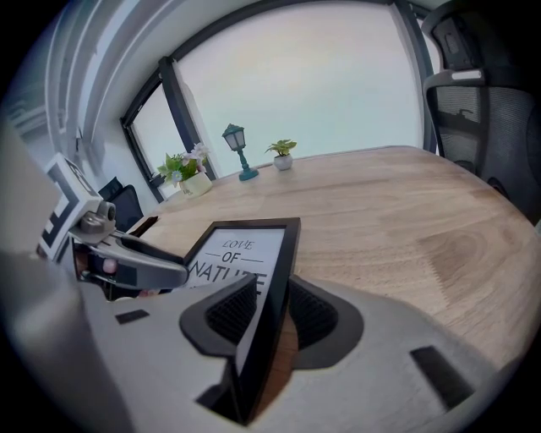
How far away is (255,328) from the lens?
8.9 cm

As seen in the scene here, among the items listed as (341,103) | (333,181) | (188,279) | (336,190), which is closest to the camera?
(188,279)

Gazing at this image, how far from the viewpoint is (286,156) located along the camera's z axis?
0.363 metres

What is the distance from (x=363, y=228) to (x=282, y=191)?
174mm

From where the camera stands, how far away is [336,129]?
25.16 inches

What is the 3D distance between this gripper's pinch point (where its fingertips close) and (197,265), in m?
0.099

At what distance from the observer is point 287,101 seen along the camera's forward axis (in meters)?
0.605

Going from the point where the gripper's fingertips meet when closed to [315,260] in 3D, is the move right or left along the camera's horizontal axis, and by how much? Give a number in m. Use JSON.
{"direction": "right", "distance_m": 0.050}

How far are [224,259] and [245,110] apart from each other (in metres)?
0.896

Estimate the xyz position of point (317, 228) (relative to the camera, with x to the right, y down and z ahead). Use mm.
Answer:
(55, 20, 153)

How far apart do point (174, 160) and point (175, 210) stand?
18.1cm

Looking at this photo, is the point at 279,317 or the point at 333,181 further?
the point at 333,181

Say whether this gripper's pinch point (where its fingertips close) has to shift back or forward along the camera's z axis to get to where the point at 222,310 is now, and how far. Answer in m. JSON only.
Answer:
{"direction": "back", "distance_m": 0.045}

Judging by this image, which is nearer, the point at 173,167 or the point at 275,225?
the point at 275,225

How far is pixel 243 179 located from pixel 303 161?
0.220m

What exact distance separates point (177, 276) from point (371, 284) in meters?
0.184

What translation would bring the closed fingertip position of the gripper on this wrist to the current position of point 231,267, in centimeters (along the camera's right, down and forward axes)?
(-4.0, 0.9, 2.6)

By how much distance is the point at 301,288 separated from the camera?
0.276 ft

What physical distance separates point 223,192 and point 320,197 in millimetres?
296

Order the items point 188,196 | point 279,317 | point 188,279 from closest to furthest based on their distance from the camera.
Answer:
1. point 279,317
2. point 188,279
3. point 188,196

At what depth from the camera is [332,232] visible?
140 millimetres

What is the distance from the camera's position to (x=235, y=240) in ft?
0.514

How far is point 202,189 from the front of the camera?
0.436 metres

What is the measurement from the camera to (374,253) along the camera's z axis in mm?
102

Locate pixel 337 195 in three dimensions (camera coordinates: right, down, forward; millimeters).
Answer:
(108, -28, 199)

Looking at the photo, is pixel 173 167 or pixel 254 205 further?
pixel 173 167

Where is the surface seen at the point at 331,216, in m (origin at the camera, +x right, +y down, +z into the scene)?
(0.079, 0.006, 0.163)
